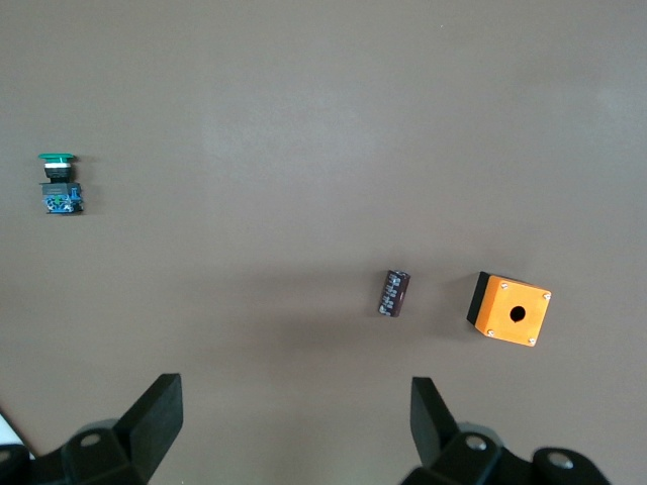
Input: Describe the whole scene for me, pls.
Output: Three small parts are spread out on a smooth grey-beige surface: a green-capped button with a blue base at the left, a dark cylindrical component with pale markings right of centre, and an orange and black enclosure with a round hole at the right. The black gripper fingers come in from the bottom edge and aren't holding anything.
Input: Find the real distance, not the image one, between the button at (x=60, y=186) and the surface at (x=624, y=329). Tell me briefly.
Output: About 834 mm, straight-line.
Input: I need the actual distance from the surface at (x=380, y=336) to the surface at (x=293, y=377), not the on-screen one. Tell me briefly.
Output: The distance is about 143 mm.
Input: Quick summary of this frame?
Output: A gripper's two black fingers reach in over a plain grey surface holding a green-topped push button, a small dark cylinder and an orange box with a hole in it.
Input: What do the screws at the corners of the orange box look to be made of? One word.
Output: Metal
